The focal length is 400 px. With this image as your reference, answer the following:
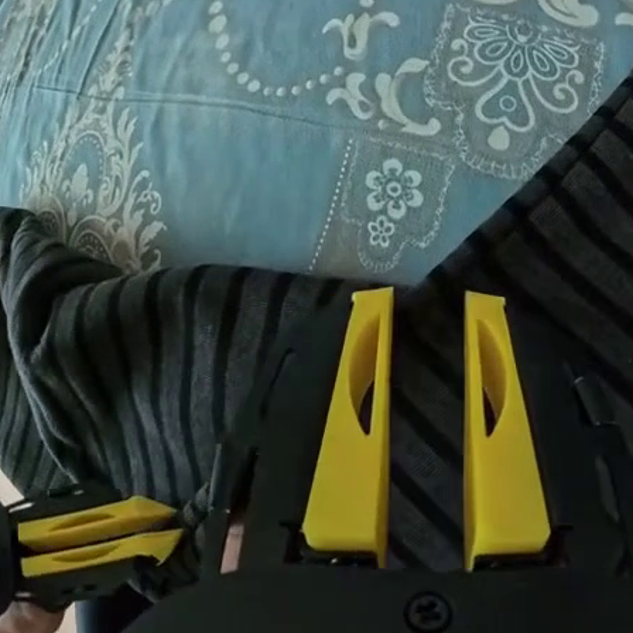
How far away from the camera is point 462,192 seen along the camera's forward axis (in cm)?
17.2

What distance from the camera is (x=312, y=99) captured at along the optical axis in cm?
20.2

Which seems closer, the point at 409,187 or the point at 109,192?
the point at 409,187

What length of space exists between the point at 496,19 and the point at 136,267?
0.872 ft

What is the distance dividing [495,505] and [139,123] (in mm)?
310

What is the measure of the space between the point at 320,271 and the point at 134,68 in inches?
9.10

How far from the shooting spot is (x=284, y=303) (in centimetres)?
17.4

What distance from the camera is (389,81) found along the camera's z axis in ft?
0.602

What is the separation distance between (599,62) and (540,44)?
1.26 inches

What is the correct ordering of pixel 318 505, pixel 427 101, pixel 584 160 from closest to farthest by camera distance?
pixel 318 505 < pixel 584 160 < pixel 427 101

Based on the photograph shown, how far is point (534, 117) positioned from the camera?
15.4 centimetres

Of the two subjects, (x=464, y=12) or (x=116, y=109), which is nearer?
(x=464, y=12)

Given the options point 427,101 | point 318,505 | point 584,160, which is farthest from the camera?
point 427,101

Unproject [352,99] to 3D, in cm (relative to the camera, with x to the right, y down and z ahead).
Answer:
(1.4, -11.4, 19.3)

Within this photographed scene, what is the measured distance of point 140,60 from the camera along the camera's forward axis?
0.263 metres

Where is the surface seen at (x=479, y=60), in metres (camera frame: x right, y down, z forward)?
(0.074, -0.130, 0.162)

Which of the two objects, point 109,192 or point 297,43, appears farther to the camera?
point 109,192

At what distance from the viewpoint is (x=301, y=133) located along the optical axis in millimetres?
206

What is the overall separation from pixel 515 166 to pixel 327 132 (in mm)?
99

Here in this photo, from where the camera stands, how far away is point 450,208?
0.175 meters

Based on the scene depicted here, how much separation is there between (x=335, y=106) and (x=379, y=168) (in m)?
0.045

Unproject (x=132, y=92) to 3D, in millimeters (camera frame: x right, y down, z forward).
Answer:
(-149, -163, 266)

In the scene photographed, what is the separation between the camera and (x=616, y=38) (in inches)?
5.09
